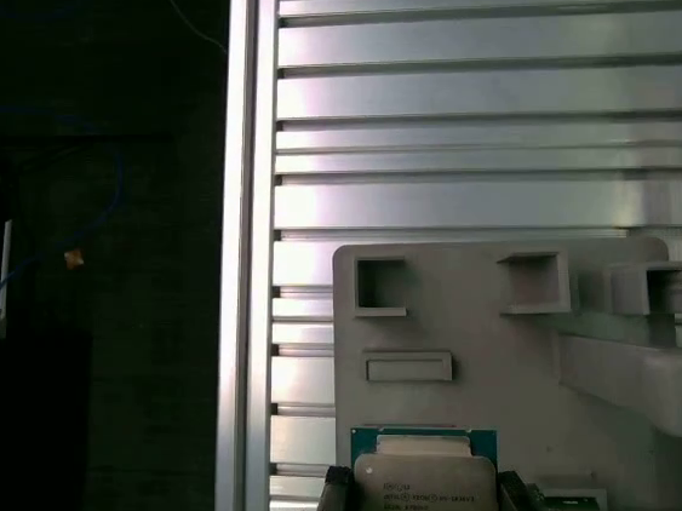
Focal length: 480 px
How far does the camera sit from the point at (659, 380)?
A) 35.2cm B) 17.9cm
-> B)
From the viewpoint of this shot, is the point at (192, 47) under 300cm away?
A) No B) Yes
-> B)
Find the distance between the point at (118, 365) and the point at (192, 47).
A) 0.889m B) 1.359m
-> A)
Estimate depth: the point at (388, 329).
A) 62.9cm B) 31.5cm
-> B)
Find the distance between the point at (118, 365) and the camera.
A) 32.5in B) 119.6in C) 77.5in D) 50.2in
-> D)
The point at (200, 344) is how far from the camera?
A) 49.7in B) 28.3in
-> A)
